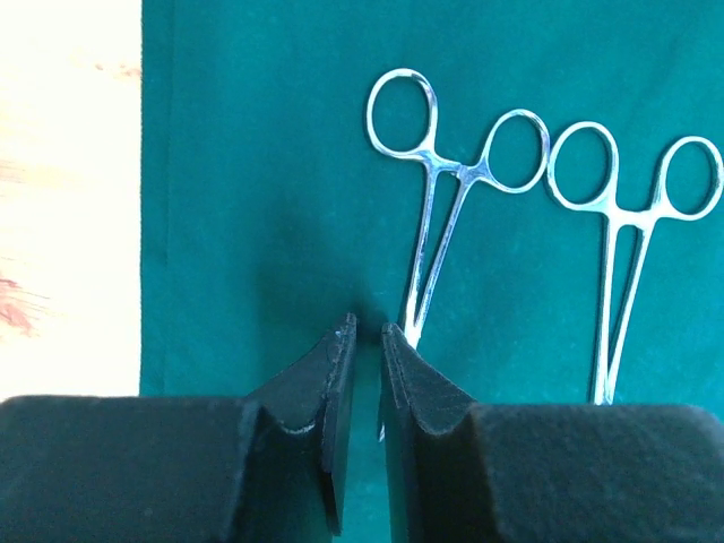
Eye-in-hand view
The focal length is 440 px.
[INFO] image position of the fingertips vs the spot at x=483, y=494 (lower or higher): Higher
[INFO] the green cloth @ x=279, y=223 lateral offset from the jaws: Left 3 centimetres
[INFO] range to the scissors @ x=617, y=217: 16 centimetres
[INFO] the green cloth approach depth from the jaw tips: 2 centimetres
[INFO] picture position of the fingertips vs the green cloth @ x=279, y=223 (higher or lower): Lower
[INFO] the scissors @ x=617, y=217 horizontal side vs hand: Right
